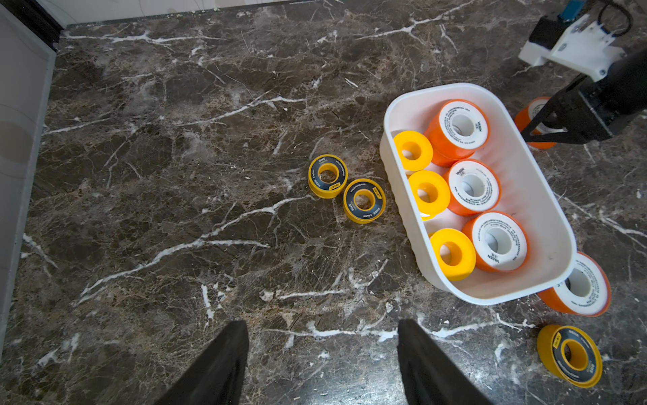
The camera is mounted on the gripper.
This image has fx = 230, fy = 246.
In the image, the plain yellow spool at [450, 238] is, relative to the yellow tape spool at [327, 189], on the right.
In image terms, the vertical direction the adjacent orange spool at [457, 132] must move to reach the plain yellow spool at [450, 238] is down.
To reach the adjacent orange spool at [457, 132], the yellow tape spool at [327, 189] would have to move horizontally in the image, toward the right.
